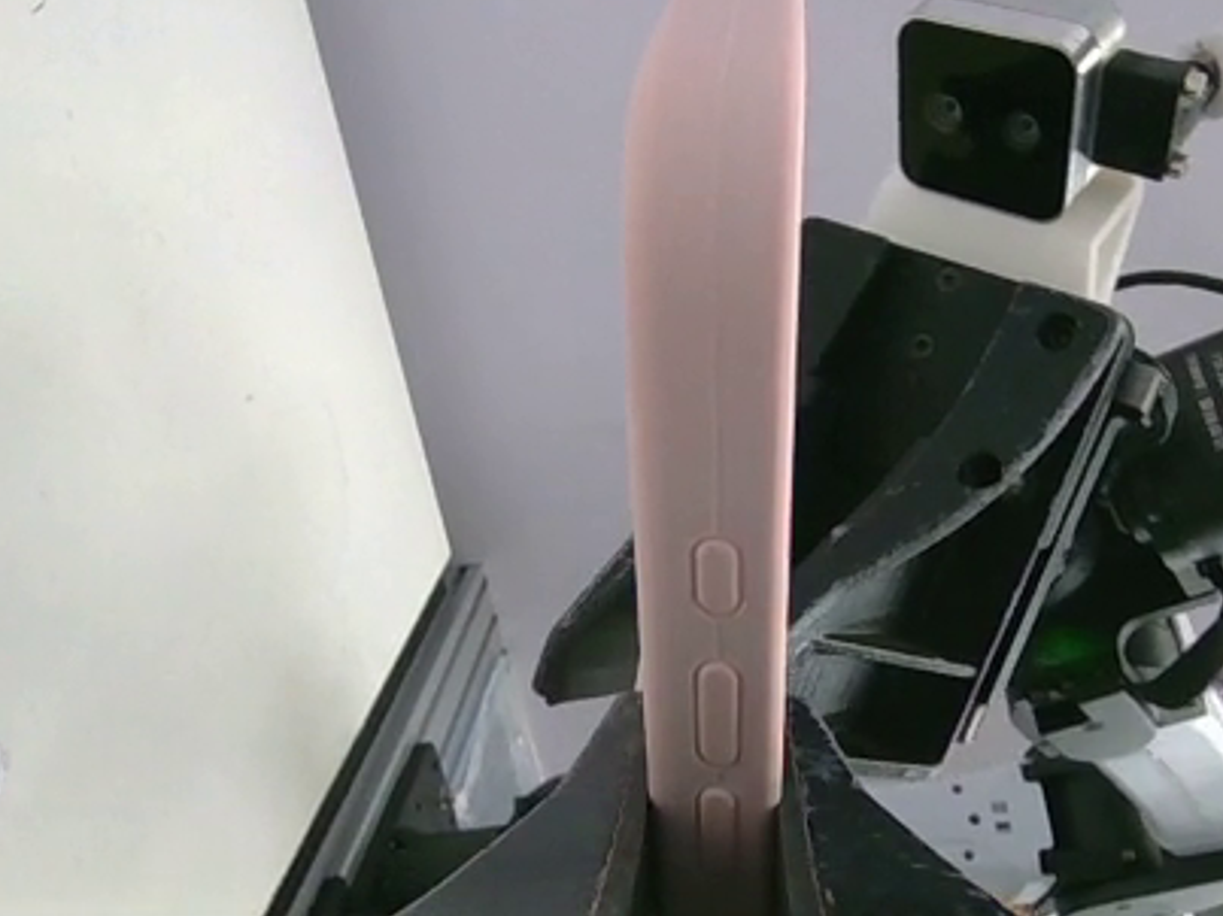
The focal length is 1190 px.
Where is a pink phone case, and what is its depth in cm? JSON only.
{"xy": [717, 89], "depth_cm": 8.1}
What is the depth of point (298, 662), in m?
0.560
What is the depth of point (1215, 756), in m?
0.482
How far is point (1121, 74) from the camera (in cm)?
25.2
